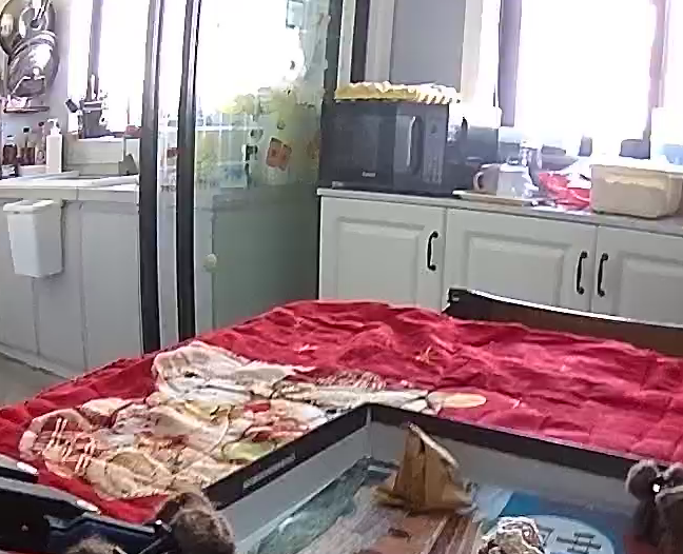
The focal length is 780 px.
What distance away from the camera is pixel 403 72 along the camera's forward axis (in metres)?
2.688

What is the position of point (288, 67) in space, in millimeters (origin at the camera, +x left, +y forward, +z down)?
(190, 2492, -676)

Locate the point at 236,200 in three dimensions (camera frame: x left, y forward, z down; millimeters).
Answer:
(321, 2372, -234)

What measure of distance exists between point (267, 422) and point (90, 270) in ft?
8.167

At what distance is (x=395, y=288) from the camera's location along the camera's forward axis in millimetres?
2344

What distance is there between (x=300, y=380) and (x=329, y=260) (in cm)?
180.7

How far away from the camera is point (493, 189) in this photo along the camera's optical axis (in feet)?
7.354

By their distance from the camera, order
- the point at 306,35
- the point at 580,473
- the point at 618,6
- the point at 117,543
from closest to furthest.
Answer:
the point at 117,543
the point at 580,473
the point at 618,6
the point at 306,35

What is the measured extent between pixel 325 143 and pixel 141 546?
2.346 m

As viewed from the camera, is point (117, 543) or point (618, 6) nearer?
point (117, 543)

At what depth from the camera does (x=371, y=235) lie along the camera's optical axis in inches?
93.37

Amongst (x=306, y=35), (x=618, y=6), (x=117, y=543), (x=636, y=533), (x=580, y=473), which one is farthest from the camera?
(x=306, y=35)

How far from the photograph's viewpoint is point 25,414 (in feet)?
1.974

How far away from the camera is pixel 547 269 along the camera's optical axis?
204.4 cm

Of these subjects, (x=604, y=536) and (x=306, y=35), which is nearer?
(x=604, y=536)

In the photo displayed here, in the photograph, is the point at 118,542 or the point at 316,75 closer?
the point at 118,542

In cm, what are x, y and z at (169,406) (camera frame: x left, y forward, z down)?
(14.2, 62.3, 9.9)

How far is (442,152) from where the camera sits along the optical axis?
221.4 cm

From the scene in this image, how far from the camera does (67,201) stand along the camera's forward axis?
9.766 ft

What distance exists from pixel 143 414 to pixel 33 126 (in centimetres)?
373.5

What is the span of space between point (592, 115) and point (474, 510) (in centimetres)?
219.8

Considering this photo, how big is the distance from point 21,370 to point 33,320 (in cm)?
24.3

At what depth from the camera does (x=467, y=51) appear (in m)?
2.531
